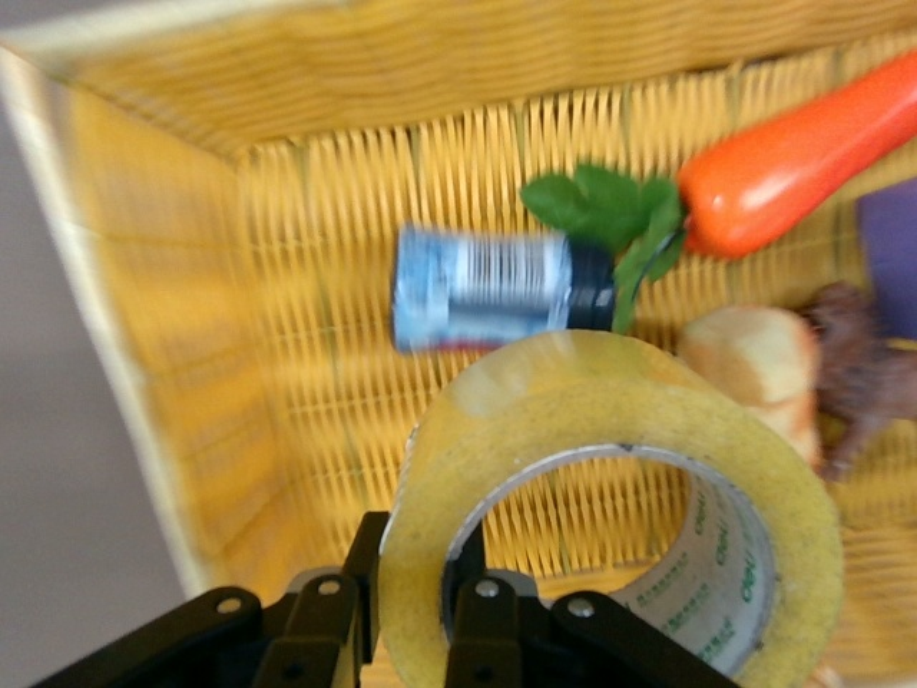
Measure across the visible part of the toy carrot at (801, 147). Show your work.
Actual span ~ 3.6 cm
Edges: (784, 113), (826, 198)
Span in pixels = sqrt((826 - 784)**2 + (198 - 113)**2) = 95 px
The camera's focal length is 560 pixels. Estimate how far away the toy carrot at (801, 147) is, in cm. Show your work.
Depth = focal length * actual span / span in pixels = 560 * 3.6 / 95 = 21.2 cm
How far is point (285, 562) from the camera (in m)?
0.246
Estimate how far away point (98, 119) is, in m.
0.172
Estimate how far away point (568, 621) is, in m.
0.106
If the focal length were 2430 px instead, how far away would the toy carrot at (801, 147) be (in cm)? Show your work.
Depth = focal length * actual span / span in pixels = 2430 * 3.6 / 95 = 92.1 cm
